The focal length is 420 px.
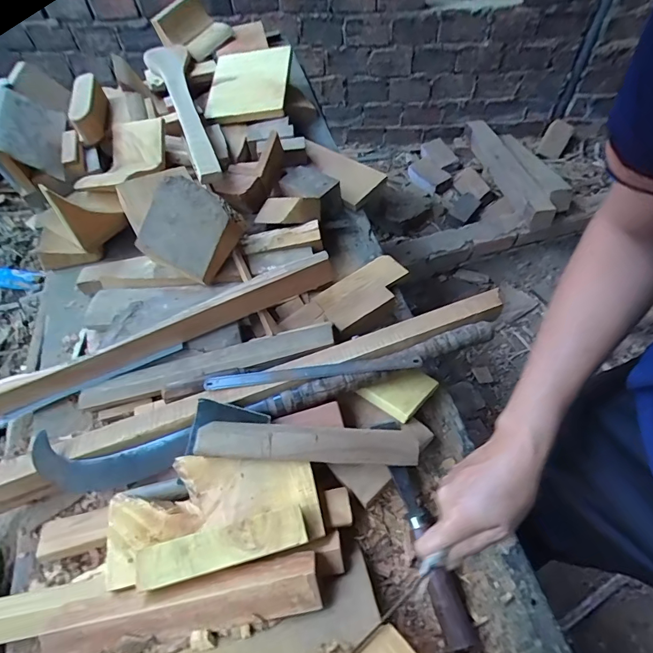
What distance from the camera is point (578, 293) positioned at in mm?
358

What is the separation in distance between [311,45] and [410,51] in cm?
40.6

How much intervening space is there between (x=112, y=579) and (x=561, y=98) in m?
2.337

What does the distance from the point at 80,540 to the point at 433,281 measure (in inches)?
51.93

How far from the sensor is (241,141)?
1.022 meters

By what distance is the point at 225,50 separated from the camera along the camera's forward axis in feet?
3.808

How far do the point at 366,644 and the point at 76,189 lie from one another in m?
0.909

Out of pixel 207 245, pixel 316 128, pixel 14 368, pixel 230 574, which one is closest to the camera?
pixel 230 574

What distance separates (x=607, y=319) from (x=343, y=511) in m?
0.360

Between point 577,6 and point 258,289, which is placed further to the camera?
point 577,6

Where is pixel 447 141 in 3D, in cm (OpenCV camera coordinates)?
(57.2, -87.5, 201.1)

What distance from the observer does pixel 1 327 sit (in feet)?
4.676

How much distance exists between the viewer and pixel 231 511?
49.9cm

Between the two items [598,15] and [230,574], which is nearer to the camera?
[230,574]

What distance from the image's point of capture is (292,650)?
395 mm

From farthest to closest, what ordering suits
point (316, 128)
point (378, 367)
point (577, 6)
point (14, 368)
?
point (577, 6) > point (14, 368) > point (316, 128) > point (378, 367)

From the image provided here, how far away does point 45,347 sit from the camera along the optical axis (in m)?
0.759

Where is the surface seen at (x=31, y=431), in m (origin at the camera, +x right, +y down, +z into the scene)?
(-0.484, 0.172, 0.687)

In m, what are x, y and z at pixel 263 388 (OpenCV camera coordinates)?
(-0.088, 0.087, 0.585)

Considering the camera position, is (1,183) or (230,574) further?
(1,183)

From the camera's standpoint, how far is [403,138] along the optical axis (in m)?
2.069

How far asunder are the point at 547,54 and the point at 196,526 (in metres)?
2.128

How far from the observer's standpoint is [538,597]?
1.624 feet
